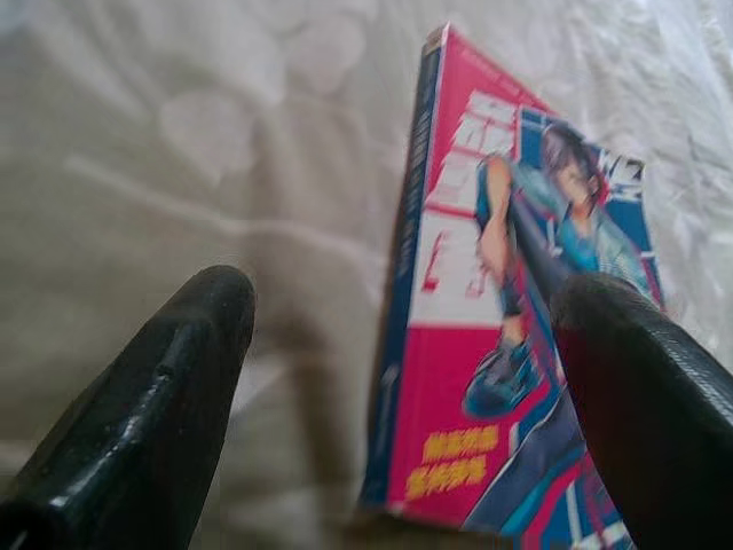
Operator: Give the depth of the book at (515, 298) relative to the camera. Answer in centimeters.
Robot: Estimated at 17.0 cm.
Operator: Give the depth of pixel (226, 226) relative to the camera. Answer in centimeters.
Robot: Estimated at 12.3 cm.
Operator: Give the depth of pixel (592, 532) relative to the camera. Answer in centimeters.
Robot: Estimated at 14.8 cm.
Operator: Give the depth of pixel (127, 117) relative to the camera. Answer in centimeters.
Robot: Estimated at 11.7 cm.
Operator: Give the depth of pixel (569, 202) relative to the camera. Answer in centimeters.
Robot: Estimated at 21.9 cm.
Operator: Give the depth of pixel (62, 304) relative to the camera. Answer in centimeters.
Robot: Estimated at 9.8 cm.
